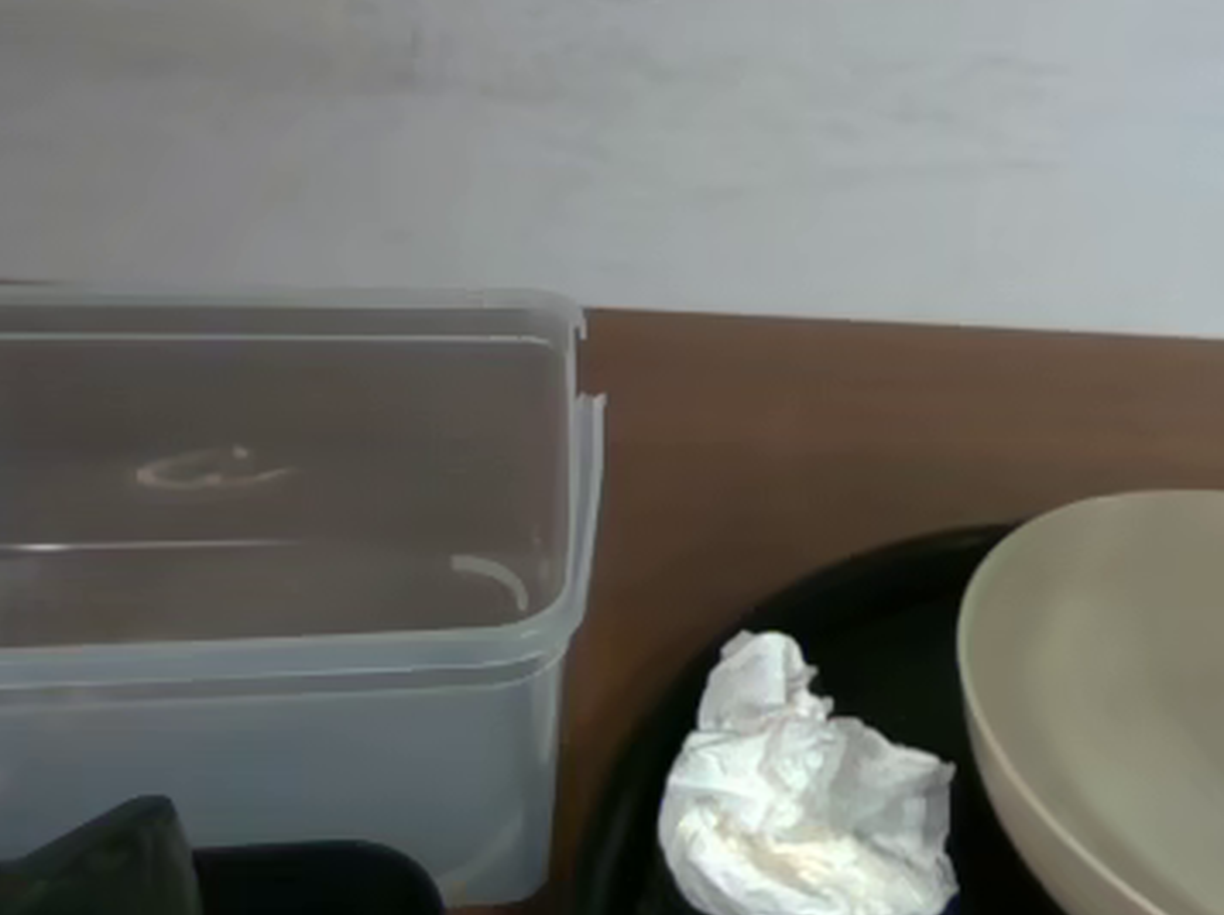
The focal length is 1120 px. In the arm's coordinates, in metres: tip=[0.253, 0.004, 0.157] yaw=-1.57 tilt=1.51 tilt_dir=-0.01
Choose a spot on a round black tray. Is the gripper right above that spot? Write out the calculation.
Round black tray: at (865, 615)
Spot straight below the gripper: below the picture
Offset right in the picture ≈ 0.051 m
Offset up in the picture ≈ 0.247 m
Picture right, in the arm's axes = (cos(yaw), sin(yaw)) = (cos(-1.57), sin(-1.57)) = (0.001, -1.000)
Picture up, in the arm's axes = (-sin(yaw), cos(yaw)) = (1.000, 0.001)
Move = offset right × picture right + offset up × picture up = 0.051 × (0.001, -1.000) + 0.247 × (1.000, 0.001) = (0.247, -0.051) m
Target = tip + move = (0.253, 0.004) + (0.247, -0.051) = (0.500, -0.047) m
Distance to move = √(0.247² + (-0.051)²) = 0.252 m
Lined up (within 0.02 m)? 0.252 ≥ 0.02, so no
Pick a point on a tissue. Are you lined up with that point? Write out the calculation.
Tissue: at (804, 803)
Spot straight below the gripper: below the picture
Offset right in the picture ≈ 0.024 m
Offset up in the picture ≈ 0.141 m
Picture right, in the arm's axes = (cos(yaw), sin(yaw)) = (cos(-1.57), sin(-1.57)) = (0.001, -1.000)
Picture up, in the arm's axes = (-sin(yaw), cos(yaw)) = (1.000, 0.001)
Move = offset right × picture right + offset up × picture up = 0.024 × (0.001, -1.000) + 0.141 × (1.000, 0.001) = (0.141, -0.024) m
Target = tip + move = (0.253, 0.004) + (0.141, -0.024) = (0.394, -0.020) m
Distance to move = √(0.141² + (-0.024)²) = 0.143 m
Lined up (within 0.02 m)? 0.143 ≥ 0.02, so no
